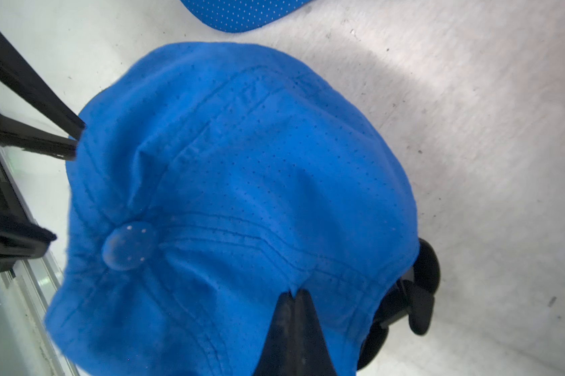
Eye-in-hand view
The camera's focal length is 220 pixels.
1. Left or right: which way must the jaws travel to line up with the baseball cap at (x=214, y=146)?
Left.
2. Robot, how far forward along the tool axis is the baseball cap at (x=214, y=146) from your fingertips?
Approx. 2.1 cm.
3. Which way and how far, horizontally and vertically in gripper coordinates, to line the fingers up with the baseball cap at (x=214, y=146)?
3.2 cm to the left and 5.8 cm up.
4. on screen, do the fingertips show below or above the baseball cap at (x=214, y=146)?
Below.
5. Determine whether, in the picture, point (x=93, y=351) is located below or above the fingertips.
Below.
